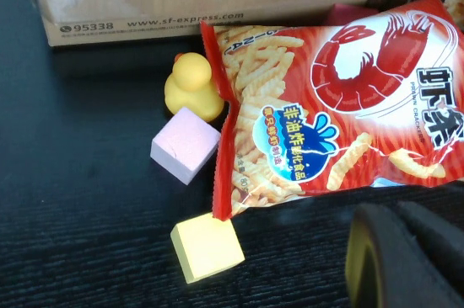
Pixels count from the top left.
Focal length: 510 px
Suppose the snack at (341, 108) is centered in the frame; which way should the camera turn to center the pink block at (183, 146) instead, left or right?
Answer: Left.
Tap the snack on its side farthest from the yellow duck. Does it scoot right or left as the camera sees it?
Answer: Left.
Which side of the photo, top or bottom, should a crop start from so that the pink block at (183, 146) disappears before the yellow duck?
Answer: Bottom.
